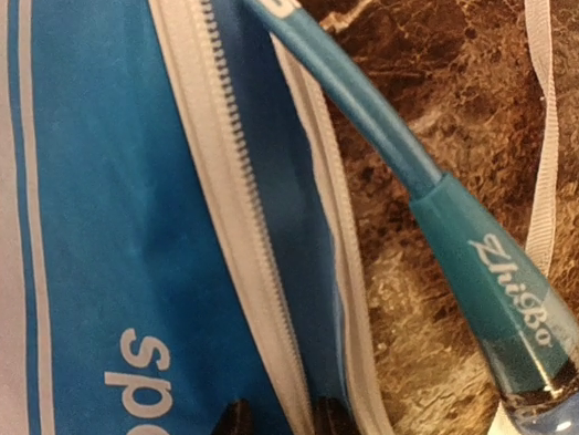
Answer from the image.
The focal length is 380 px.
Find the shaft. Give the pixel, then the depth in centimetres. 351,80, 6.5 cm
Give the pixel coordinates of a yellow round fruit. Not in frame.
